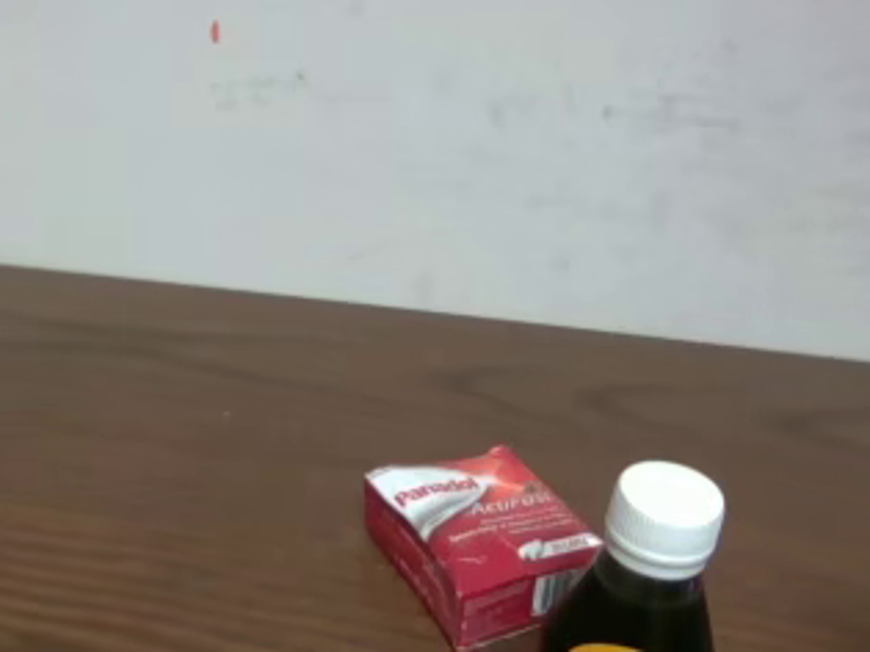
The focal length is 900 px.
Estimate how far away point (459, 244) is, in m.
0.589
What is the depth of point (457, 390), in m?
0.524
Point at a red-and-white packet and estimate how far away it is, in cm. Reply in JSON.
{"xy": [487, 542], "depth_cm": 34.3}
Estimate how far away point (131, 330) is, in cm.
56.6
